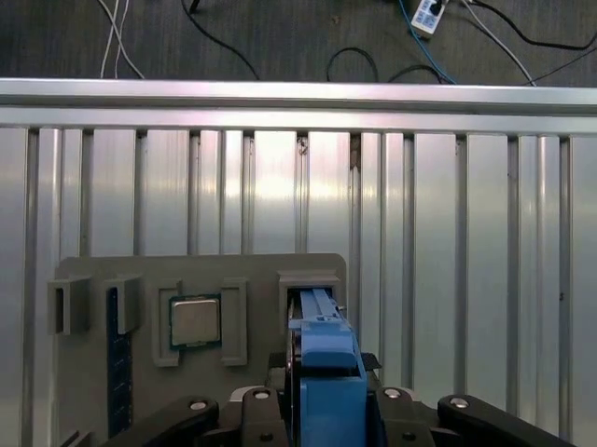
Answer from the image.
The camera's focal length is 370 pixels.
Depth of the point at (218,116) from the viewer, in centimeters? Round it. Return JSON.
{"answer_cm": 28}
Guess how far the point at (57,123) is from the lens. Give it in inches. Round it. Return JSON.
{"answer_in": 11}
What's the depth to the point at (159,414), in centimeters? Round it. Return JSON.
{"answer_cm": 10}
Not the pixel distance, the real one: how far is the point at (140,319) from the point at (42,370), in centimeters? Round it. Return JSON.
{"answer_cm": 9}
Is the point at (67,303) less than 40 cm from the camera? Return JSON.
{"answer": true}
